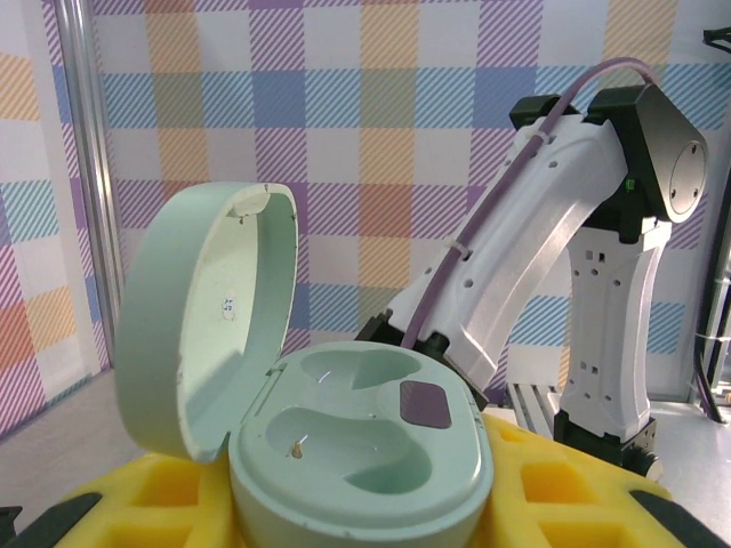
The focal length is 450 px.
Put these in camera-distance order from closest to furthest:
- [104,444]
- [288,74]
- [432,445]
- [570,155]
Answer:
[432,445], [570,155], [104,444], [288,74]

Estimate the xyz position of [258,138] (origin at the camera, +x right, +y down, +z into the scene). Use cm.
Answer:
(-16.7, -22.8, 74.7)

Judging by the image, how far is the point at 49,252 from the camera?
72.2 centimetres

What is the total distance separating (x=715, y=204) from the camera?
2.185 ft

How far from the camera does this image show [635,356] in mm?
374

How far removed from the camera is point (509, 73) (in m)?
0.67

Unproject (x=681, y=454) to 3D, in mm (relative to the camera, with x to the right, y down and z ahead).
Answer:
(435, 242, 599)

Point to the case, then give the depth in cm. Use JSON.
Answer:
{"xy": [366, 458], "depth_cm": 6.6}

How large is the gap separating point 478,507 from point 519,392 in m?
0.76

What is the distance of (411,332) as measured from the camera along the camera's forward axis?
0.25 m

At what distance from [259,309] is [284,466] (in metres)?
0.04

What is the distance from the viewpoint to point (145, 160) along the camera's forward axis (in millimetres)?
787

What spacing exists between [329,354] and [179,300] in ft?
0.15

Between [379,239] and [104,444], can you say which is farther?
[379,239]

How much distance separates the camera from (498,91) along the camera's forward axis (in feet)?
2.21

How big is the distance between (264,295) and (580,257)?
33.7cm

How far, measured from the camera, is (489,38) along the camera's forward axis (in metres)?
0.66
